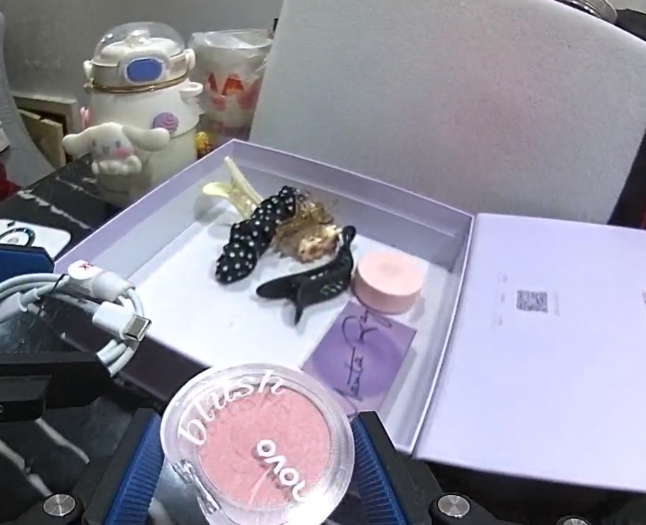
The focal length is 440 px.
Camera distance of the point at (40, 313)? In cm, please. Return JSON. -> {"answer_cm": 26.1}
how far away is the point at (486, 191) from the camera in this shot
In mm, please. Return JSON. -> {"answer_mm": 336}
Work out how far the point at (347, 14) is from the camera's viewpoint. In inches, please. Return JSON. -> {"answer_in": 13.9}
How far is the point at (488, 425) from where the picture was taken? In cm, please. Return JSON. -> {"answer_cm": 16.9}
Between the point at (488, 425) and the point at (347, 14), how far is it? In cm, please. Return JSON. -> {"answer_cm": 34.7}
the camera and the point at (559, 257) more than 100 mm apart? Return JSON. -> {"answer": true}
